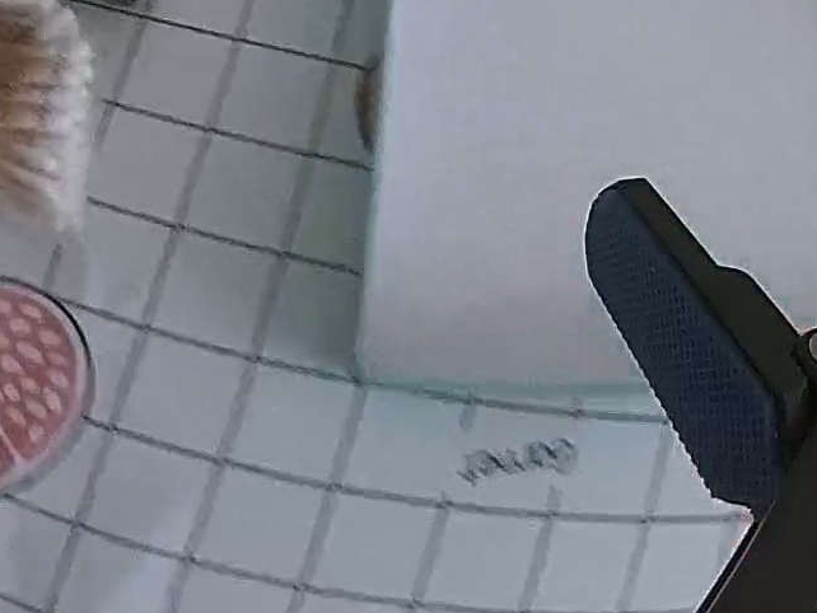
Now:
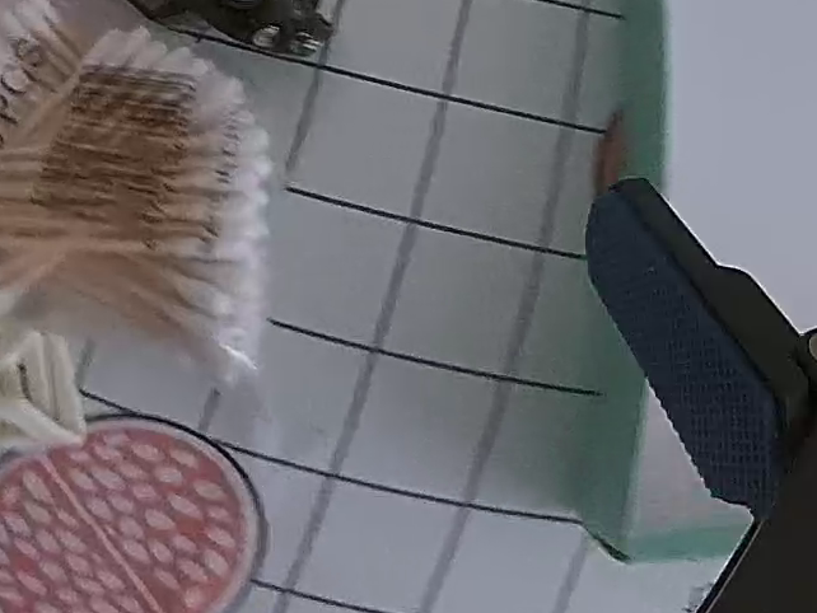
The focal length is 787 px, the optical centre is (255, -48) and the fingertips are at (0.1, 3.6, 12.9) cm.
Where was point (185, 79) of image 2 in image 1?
[36, 10]
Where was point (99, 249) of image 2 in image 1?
out of view
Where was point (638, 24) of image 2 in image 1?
out of view
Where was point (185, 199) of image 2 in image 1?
[30, 89]
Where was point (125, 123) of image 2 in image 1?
out of view
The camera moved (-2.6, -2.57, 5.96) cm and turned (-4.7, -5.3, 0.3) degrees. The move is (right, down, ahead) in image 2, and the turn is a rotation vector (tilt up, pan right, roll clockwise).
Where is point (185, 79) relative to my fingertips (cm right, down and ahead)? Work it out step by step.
Same point in image 1: (36, 10)
Lens distortion: small
Without the rotation = (36, 10) rotated by (4.7, 5.3, -0.3) degrees = (113, -54)
Shift in y = -54 − 79 = -133 px
Pixels from centre = -54 − (-48) = -6 px
Depth = (focal length × move down − pixels from centre × move ahead) / shift = (787 × (-2.57) − (-6) × 5.96) / (-133) = (-2022.59 − (-35.76)) / (-133) = -1986.83 / (-133) = 14.9 cm
Right of the camera = (x − centre x) × depth / focal length = (185 − 255) × 14.9 / 787 = -1.3 cm
Down from the camera = (y − centre y) × depth / focal length = (79 − (-48)) × 14.9 / 787 = 2.4 cm
From the fingertips = (right, down, depth) − fingertips = (-1.3, 2.4, 14.9) − (0.1, 3.6, 12.9) = (-1.4, -1.2, 2.0) cm
Would closing now pinch that exact spot? no
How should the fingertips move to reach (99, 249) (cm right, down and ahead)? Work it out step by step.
Same point in image 1: out of view, so can't triangulate
Depth ≈ 13.4 cm
Right of the camera ≈ -2.8 cm
Down from the camera ≈ 5.4 cm
From the fingertips = (right, down, depth) − fingertips = (-2.8, 5.4, 13.4) − (0.1, 3.6, 12.9) = (-2.9, 1.8, 0.5) cm
Would closing now pinch that exact spot? no
